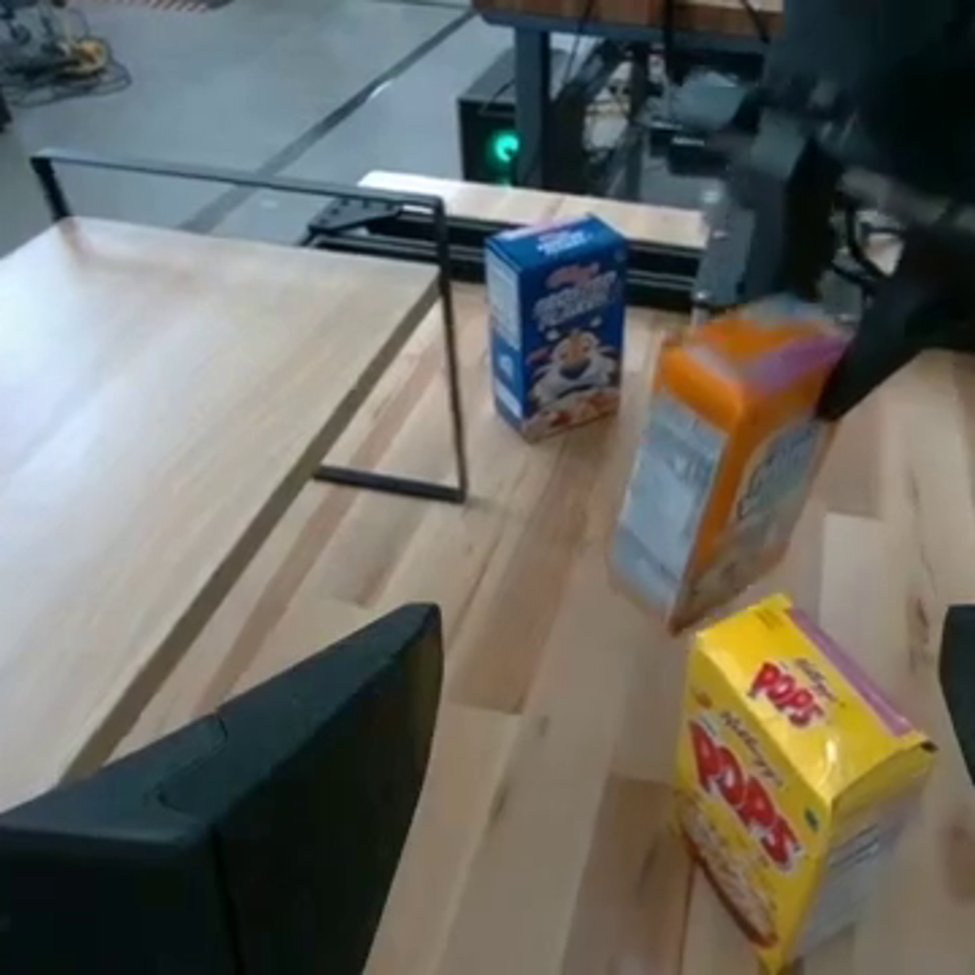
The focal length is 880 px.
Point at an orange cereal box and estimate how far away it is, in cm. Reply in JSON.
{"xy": [735, 437], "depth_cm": 28.5}
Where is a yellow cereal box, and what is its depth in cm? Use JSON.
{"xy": [800, 754], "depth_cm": 25.4}
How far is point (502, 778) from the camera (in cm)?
37.8
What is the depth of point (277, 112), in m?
3.39
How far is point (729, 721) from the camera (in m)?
0.28
